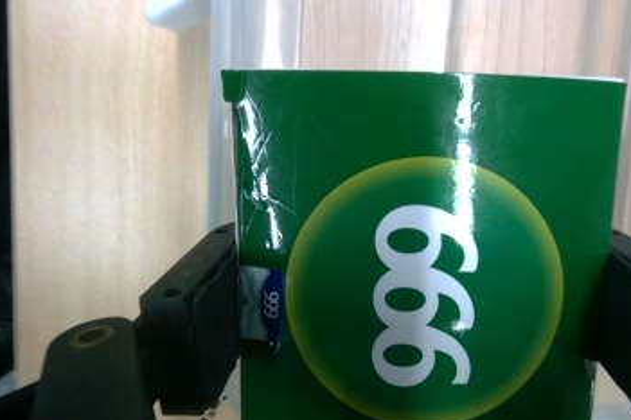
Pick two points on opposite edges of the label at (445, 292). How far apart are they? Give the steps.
Actual size ≈ 5.4 cm
Endpoints: (288, 292), (561, 292)
Apparent size = 561 - 288 = 273 px
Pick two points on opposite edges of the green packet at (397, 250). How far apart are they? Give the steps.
Actual size ≈ 7.3 cm
Endpoints: (240, 249), (608, 252)
Apparent size = sqrt((608 - 240)^2 + (252 - 249)^2) = 368 px
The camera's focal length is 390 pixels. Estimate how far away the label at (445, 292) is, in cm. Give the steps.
Distance from the camera = focal length * actual size / apparent size = 390 * 5.4 / 273 = 7.7 cm
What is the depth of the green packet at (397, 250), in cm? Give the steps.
Distance from the camera = focal length * actual size / apparent size = 390 * 7.3 / 368 = 7.7 cm
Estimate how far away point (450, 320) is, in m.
0.076
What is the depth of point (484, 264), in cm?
7.5
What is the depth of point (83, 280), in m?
0.197
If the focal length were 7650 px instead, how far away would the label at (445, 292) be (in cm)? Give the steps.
Distance from the camera = focal length * actual size / apparent size = 7650 * 5.4 / 273 = 151.3 cm
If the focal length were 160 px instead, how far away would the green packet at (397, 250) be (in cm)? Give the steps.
Distance from the camera = focal length * actual size / apparent size = 160 * 7.3 / 368 = 3.2 cm
